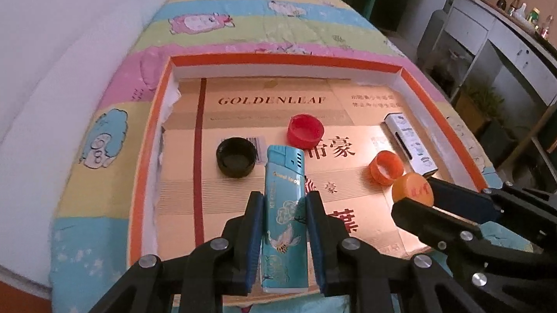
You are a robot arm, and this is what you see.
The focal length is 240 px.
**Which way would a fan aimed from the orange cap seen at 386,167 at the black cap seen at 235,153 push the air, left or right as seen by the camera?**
left

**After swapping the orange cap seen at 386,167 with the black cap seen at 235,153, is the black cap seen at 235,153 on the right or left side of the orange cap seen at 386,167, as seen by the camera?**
right

